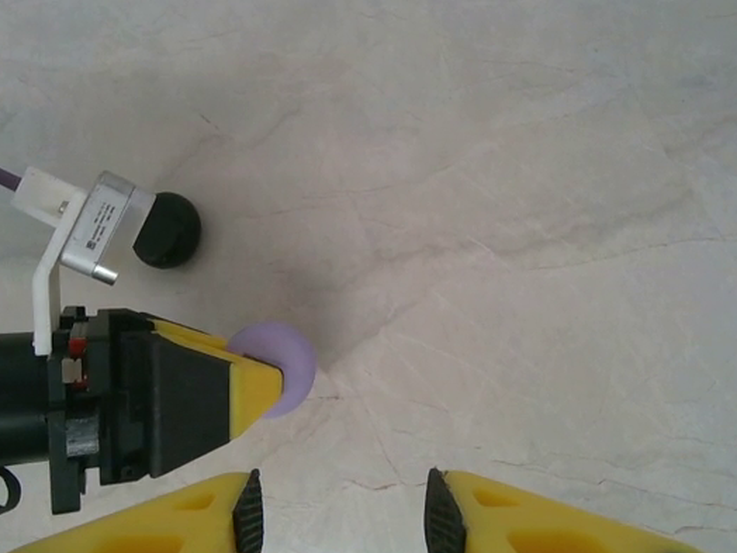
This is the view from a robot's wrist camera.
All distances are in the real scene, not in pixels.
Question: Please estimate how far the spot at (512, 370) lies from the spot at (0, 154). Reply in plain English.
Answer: Straight line: 42.3 centimetres.

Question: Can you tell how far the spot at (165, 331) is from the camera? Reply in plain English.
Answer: 24.0 centimetres, roughly.

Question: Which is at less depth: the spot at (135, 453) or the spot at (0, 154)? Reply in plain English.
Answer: That's the spot at (135, 453).

